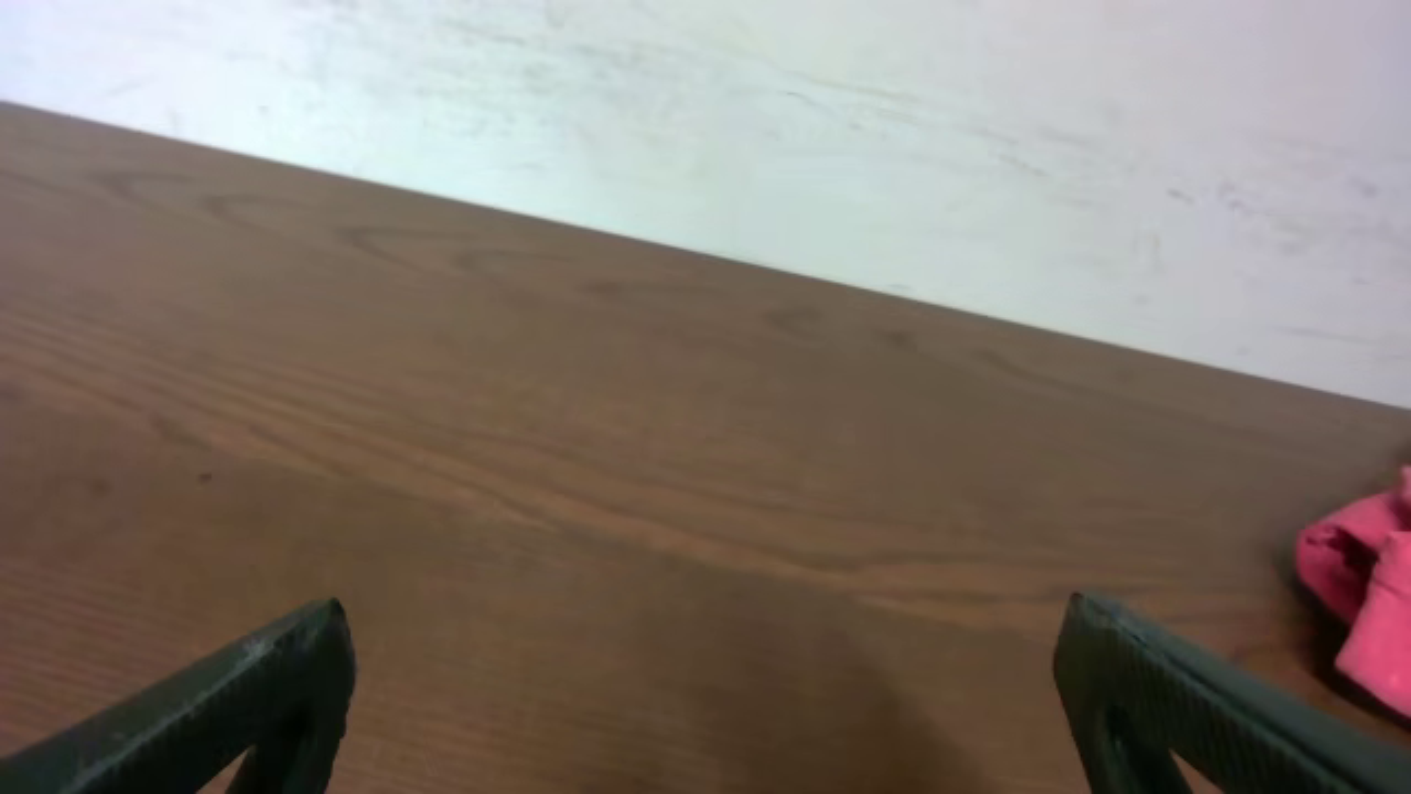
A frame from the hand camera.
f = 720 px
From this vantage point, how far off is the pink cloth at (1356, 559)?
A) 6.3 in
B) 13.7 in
B)
